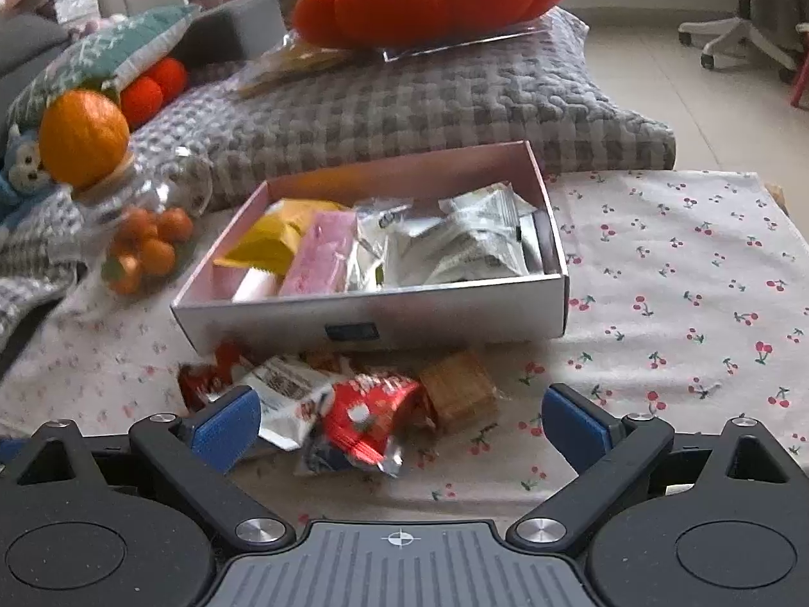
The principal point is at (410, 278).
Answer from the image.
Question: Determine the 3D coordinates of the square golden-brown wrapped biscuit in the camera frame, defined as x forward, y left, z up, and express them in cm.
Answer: 25.4, -3.1, -6.1

